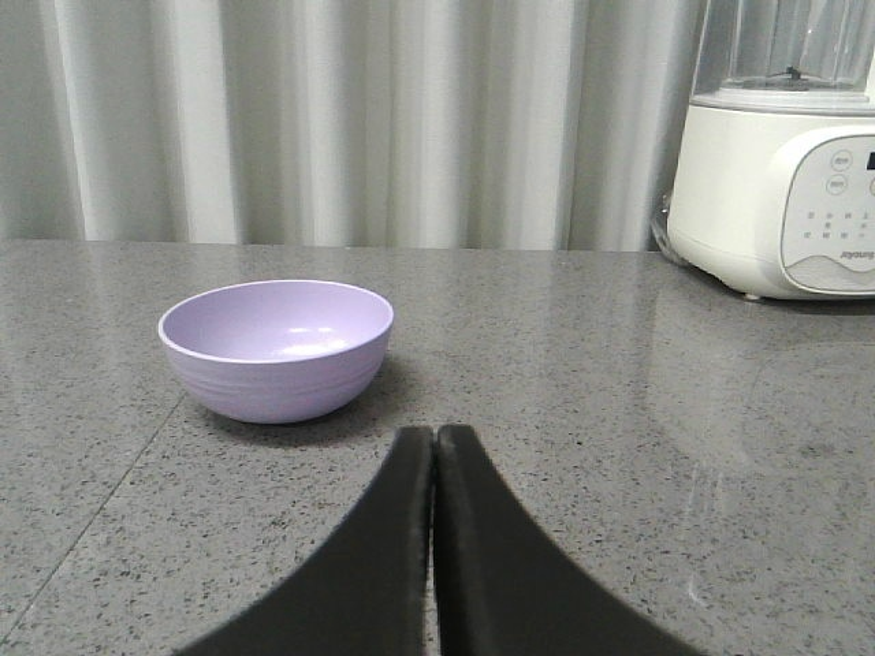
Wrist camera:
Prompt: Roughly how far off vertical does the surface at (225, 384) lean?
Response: 16 deg.

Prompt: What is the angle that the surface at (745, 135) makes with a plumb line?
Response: 1 deg.

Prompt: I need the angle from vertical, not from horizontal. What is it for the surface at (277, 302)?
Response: 22 deg.

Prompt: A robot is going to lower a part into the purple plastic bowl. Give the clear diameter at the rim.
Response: 12.9 centimetres.

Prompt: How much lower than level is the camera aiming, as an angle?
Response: 22 deg.

